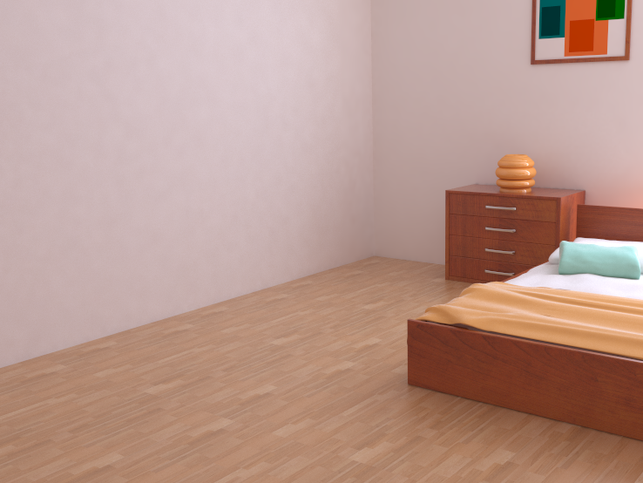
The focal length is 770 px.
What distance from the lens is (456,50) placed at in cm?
542

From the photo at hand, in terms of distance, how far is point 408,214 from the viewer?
5.90 meters

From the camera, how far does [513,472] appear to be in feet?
8.44

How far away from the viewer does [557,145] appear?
5070 millimetres

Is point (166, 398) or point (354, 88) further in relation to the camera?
point (354, 88)

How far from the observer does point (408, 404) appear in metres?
3.17

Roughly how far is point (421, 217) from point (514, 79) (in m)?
1.25

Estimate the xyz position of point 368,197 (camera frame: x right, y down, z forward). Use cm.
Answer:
(37, -34, 603)

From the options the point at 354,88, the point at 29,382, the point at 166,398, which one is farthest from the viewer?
the point at 354,88

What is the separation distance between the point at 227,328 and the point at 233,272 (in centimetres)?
70

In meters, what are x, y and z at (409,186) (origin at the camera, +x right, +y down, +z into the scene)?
(0.67, -0.42, 5.85)

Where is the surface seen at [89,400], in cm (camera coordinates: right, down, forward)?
(-99, 68, 333)

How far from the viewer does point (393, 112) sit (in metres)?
5.84

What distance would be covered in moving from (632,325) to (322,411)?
129 centimetres

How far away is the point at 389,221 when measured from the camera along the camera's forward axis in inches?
237

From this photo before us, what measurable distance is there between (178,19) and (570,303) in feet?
8.73

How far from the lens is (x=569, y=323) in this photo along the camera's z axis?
10.1 ft

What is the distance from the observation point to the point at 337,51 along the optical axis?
556cm

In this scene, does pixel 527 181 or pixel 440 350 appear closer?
pixel 440 350

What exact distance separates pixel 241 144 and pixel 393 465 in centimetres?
275

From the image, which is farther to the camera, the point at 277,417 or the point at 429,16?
the point at 429,16

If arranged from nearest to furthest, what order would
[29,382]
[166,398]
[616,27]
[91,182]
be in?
[166,398] → [29,382] → [91,182] → [616,27]

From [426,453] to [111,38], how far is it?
2703mm
